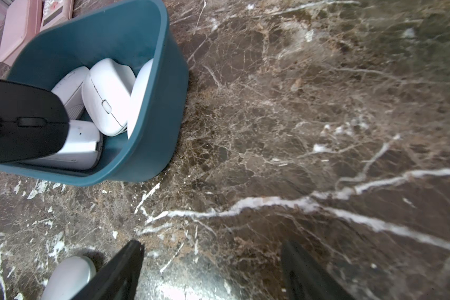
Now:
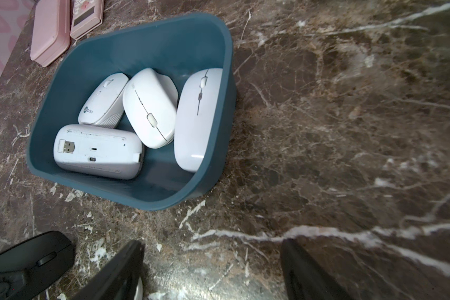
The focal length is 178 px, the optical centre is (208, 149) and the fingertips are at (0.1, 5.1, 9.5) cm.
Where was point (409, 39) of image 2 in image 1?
[343, 13]
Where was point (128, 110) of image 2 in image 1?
[86, 99]
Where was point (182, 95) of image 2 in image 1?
[136, 81]
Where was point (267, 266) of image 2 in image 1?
[215, 241]
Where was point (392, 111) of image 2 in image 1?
[329, 80]
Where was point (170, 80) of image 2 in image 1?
[130, 69]
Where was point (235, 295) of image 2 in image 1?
[184, 274]
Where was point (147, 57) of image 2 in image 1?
[106, 48]
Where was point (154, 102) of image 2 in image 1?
[109, 89]
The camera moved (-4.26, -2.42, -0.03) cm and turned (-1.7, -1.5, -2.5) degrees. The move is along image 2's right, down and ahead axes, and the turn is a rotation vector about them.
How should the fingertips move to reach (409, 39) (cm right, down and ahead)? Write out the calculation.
Same point in image 1: (343, 13)
Lens distortion: small
Without the rotation = (343, 13) rotated by (1.7, 1.5, 2.5) degrees = (360, 8)
Shift in x = 360 - 409 = -49 px
Pixels from centre = 360 - 208 = 152 px
Depth = (focal length · move right - pixels from centre · move ahead) / shift = (178 · (-4.26) - 152 · (-0.03)) / (-49) = (-758.28 - (-4.56)) / (-49) = -753.72 / (-49) = 15.4 cm
Right of the camera ≈ 17.5 cm
Down from the camera ≈ -8.9 cm
From the fingertips = (right, down, depth) - fingertips = (17.5, -8.9, 15.4) - (0.1, 5.1, 9.5) = (17.4, -14.0, 5.9) cm
Would the fingertips close on that exact spot? no
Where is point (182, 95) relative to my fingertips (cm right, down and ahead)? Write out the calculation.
Same point in image 1: (136, 81)
Lens distortion: small
Without the rotation = (136, 81) rotated by (1.7, 1.5, 2.5) degrees = (144, 73)
Shift in x = 144 - 182 = -38 px
Pixels from centre = 144 - 208 = -64 px
Depth = (focal length · move right - pixels from centre · move ahead) / shift = (178 · (-4.26) - (-64) · (-0.03)) / (-38) = (-758.28 - 1.92) / (-38) = -760.2 / (-38) = 20.0 cm
Right of the camera ≈ -3.0 cm
Down from the camera ≈ -5.7 cm
From the fingertips = (right, down, depth) - fingertips = (-3.0, -5.7, 20.0) - (0.1, 5.1, 9.5) = (-3.1, -10.8, 10.5) cm
Would the fingertips close on that exact spot? no
